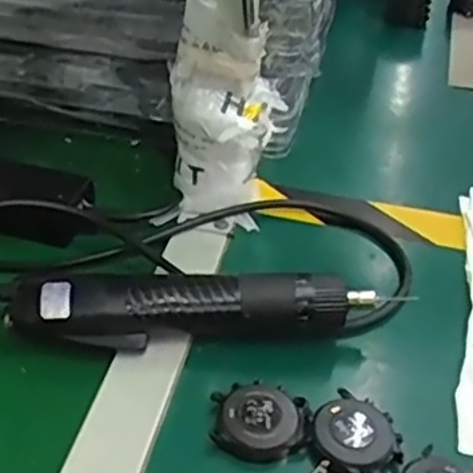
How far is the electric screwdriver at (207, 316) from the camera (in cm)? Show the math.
Edge pixels: (8, 303), (411, 300)
Physical size across the line of sight ≈ 24.3 cm
Apparent size = √((411 - 8)² + (303 - 300)²) = 403 px
Focal length ≈ 750 px
Distance = focal length · physical size / apparent size = 750 · 24.3 / 403 = 45.2 cm
